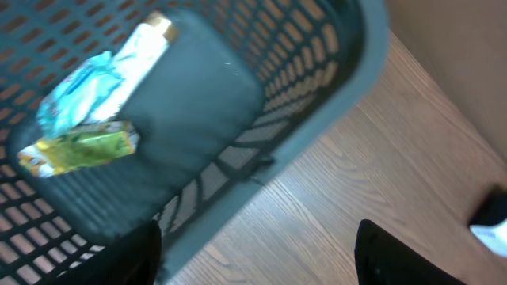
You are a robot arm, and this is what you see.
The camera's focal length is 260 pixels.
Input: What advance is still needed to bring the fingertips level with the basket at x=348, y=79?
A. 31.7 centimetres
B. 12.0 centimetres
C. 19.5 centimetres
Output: B.
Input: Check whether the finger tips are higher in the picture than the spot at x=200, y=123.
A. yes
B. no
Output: B.
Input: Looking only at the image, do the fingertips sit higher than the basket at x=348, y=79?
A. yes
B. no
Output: B.
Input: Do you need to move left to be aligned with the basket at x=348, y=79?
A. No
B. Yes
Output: A.
